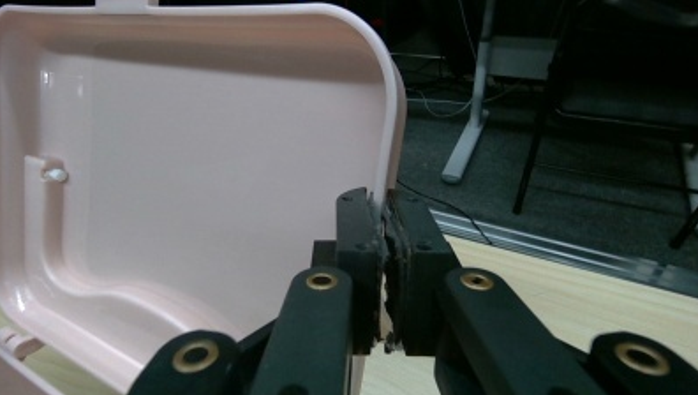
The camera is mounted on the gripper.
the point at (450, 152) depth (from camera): 1.53 m.
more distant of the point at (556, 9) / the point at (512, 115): The point at (512, 115).
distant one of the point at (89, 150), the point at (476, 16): The point at (476, 16).
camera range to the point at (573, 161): 1.41 m.
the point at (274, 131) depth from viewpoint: 0.16 m.
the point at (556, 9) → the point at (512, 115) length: 0.44 m.
